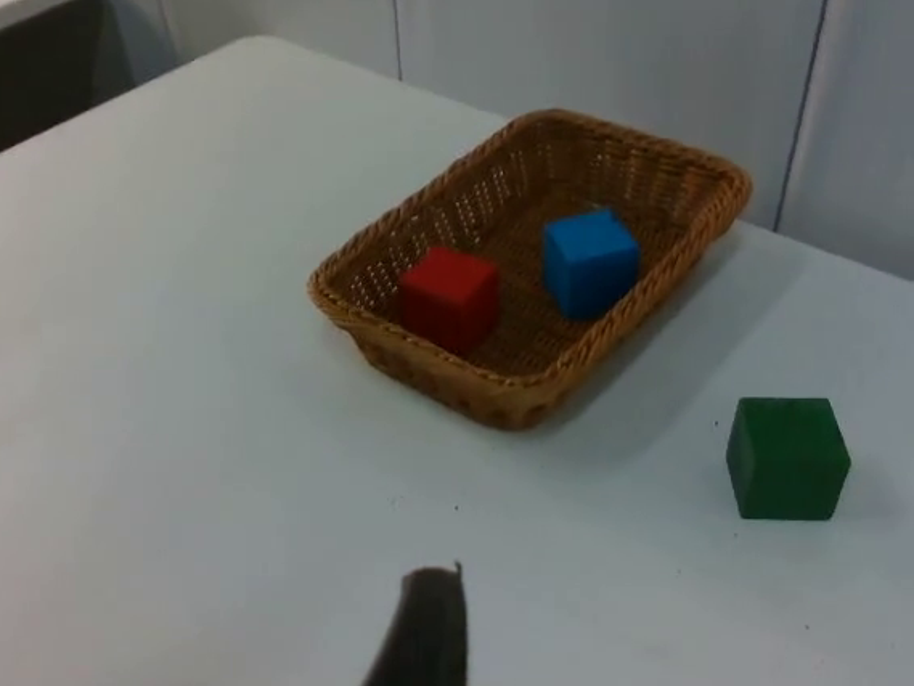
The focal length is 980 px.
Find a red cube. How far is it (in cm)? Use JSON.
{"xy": [452, 291], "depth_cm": 62.9}
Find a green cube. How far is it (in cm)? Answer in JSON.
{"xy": [787, 449], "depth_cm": 52.7}
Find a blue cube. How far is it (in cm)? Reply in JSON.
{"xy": [590, 254], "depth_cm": 64.5}
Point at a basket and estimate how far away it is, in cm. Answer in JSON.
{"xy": [554, 166], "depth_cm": 78.8}
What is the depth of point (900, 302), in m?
0.687
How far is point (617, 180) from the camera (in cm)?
76.2
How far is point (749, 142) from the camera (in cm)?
76.2
